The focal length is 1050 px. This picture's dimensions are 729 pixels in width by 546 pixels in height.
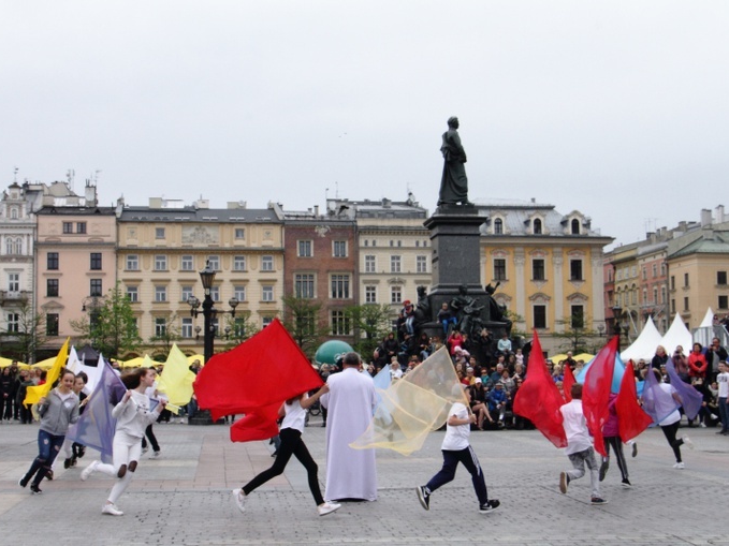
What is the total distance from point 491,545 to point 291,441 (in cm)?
291

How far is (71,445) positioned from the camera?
17068 mm

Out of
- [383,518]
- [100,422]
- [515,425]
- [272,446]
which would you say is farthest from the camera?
[515,425]

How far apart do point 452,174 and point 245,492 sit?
21.9 meters

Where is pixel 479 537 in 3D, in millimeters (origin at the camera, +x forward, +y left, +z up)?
(10026, -1098, -2536)

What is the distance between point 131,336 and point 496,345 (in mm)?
53157

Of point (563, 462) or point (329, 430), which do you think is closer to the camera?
point (329, 430)

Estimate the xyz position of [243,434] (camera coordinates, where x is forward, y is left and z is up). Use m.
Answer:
(12.29, 1.42, -1.90)

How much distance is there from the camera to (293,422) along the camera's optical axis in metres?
11.8

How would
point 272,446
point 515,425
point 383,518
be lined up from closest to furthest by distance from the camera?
point 383,518
point 272,446
point 515,425

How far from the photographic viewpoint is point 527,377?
46.1 ft

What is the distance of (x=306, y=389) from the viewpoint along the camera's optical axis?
11881mm

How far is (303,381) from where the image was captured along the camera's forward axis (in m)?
12.0

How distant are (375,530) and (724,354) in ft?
67.4

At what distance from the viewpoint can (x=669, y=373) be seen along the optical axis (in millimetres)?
18933

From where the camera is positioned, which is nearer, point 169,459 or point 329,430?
point 329,430

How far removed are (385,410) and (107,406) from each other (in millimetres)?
3728

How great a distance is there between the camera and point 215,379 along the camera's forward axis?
12270mm

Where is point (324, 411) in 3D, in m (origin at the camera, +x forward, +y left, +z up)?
(27.51, 1.04, -3.64)

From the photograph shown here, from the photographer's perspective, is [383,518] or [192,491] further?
[192,491]

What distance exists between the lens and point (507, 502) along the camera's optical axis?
12.4 m

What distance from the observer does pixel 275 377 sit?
12.1 metres

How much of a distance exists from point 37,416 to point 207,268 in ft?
51.6
